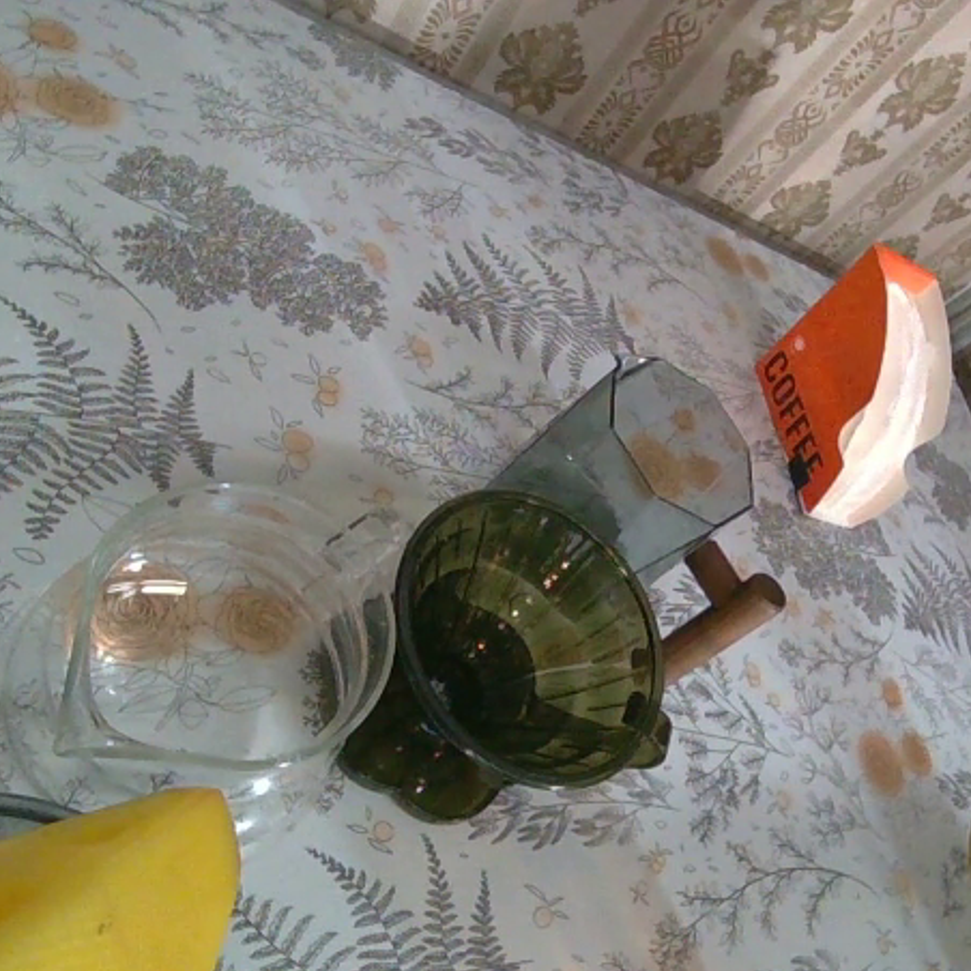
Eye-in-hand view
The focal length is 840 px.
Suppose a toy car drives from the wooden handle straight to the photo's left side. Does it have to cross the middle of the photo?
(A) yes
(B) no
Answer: (A)
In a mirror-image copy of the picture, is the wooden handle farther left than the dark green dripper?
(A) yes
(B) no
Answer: (A)
